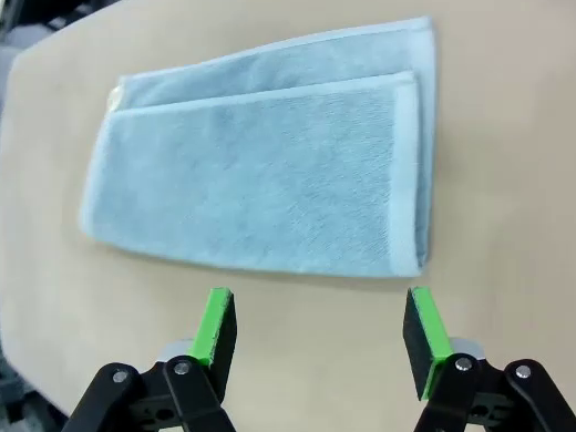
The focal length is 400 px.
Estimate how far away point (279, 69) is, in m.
0.316
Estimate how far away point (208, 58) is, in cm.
35.1
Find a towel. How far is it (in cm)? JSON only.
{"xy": [275, 177], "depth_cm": 31.6}
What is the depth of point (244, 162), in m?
0.329
